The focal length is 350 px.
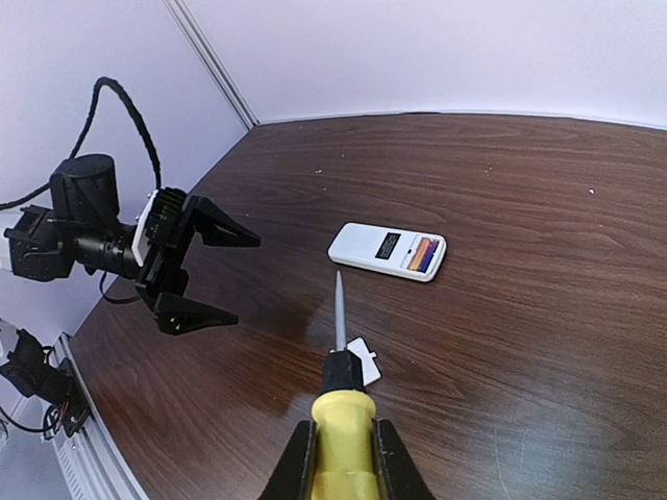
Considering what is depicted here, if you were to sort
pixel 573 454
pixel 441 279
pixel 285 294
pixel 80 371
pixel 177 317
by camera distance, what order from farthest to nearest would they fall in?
pixel 80 371 > pixel 285 294 > pixel 441 279 > pixel 177 317 > pixel 573 454

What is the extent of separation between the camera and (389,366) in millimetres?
310

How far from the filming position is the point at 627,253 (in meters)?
0.269

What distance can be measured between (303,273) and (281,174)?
0.857 ft

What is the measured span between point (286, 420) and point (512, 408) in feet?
0.677

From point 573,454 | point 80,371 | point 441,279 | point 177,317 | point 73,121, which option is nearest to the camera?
point 573,454

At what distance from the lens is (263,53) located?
70.3 centimetres

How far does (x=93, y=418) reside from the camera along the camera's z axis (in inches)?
16.14

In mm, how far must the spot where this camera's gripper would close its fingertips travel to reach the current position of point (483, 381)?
217

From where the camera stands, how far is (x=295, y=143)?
2.286ft

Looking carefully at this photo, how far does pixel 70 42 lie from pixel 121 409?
72.4cm

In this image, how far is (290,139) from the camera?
28.42 inches

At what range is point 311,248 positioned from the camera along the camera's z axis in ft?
1.519

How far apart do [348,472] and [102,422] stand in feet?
1.726

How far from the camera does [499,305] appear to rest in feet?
0.995

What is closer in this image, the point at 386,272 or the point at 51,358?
the point at 386,272

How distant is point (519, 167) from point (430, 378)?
29.1cm

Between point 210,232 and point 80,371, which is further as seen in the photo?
point 80,371

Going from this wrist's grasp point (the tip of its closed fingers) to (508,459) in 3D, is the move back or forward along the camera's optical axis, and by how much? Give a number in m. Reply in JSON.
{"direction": "forward", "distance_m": 0.121}

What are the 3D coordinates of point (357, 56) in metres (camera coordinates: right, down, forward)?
(0.036, -0.356, 0.595)

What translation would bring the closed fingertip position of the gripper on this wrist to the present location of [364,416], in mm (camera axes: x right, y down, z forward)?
(5, -9, -3)

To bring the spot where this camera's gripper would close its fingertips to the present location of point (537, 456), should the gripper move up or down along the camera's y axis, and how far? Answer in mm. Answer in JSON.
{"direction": "down", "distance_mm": 103}

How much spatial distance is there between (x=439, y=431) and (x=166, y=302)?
25.9 cm

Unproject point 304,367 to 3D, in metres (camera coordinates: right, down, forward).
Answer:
(-0.034, 0.122, 0.346)

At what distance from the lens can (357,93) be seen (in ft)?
2.177

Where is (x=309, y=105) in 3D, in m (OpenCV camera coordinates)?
(-0.067, -0.324, 0.763)

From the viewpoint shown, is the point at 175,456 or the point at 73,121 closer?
the point at 175,456
